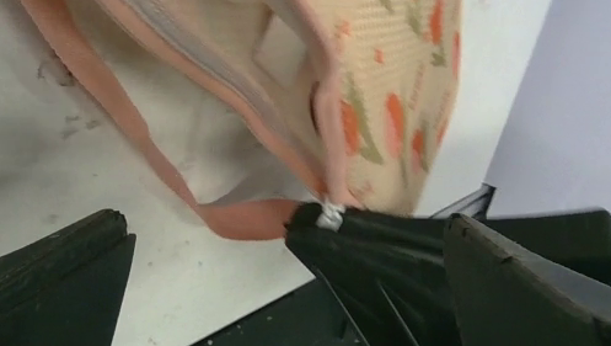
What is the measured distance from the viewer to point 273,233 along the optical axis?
0.757 feet

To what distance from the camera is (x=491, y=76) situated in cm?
55.1

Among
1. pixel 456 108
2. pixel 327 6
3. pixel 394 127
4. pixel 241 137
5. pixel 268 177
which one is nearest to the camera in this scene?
pixel 327 6

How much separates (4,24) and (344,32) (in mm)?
95

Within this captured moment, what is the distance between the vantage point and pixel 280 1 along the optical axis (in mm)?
136

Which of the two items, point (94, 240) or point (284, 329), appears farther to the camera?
point (284, 329)

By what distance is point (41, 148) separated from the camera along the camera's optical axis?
0.165 metres

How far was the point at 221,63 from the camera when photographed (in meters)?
0.146

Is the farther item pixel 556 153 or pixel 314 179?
pixel 556 153

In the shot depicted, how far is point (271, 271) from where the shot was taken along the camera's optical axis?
1.058 feet

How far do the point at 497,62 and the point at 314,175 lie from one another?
425mm

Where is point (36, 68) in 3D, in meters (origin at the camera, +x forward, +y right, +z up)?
(0.153, -0.078, 0.030)

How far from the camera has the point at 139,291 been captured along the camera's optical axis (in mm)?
230

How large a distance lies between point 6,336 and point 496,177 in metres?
0.749

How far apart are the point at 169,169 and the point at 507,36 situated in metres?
0.438

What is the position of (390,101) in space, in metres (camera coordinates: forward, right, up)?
(0.201, 0.032, 0.027)

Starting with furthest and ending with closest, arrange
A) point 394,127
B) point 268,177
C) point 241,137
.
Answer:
1. point 268,177
2. point 241,137
3. point 394,127

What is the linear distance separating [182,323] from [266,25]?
0.563ft

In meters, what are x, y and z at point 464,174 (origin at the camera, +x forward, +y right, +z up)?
(0.611, 0.182, -0.001)

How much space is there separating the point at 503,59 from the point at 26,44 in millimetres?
507

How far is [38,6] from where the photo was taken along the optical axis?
0.145 metres

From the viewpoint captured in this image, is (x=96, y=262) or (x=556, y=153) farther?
(x=556, y=153)

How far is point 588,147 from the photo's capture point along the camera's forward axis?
0.689 m
